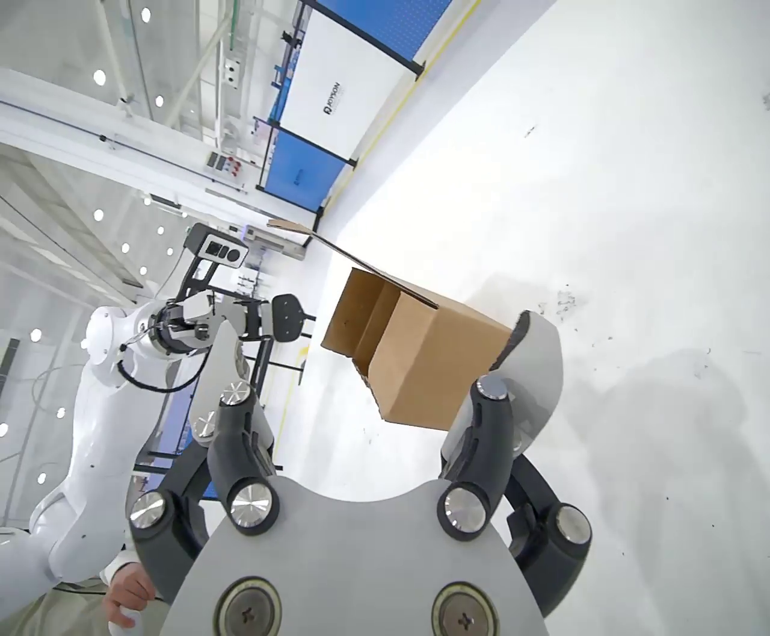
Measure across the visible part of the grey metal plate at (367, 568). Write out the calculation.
True size: about 5.7 cm
Edges: (199, 556), (510, 556)
Size in the image = 510 - 199 = 311 px
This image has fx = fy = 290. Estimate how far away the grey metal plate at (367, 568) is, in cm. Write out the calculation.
Distance from the camera = focal length * true size / size in the image = 290 * 5.7 / 311 = 5.3 cm
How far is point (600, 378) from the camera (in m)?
0.15
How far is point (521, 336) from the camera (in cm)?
8.6
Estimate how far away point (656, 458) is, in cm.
11.5
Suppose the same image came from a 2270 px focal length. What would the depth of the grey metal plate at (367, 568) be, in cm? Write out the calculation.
Distance from the camera = focal length * true size / size in the image = 2270 * 5.7 / 311 = 41.6 cm
